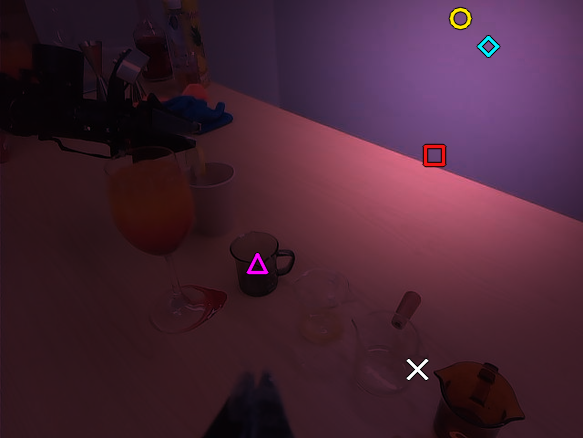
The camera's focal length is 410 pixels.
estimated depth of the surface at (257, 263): 49 centimeters
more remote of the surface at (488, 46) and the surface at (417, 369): the surface at (488, 46)
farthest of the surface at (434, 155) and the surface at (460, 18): the surface at (434, 155)
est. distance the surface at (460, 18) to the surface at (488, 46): 15 centimeters
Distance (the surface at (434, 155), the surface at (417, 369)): 159 centimeters
